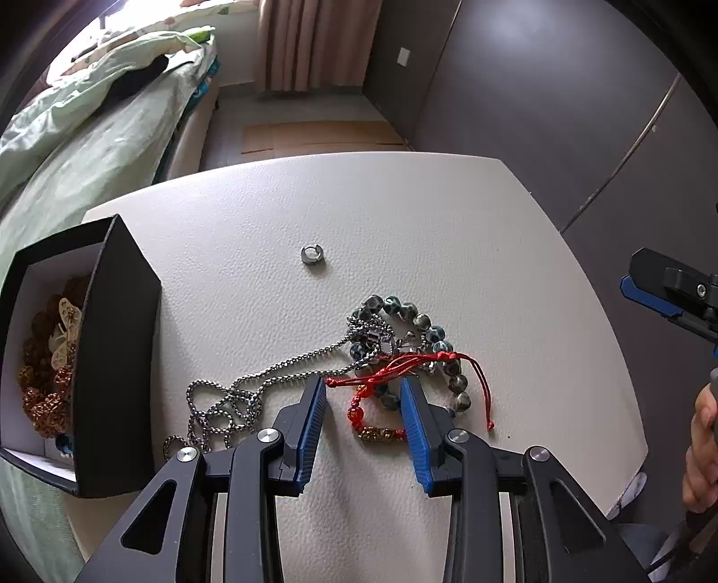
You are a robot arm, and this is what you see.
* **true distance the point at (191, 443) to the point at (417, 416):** 4.0 inches
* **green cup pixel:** not found
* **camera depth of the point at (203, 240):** 5.9 inches
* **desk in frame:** yes
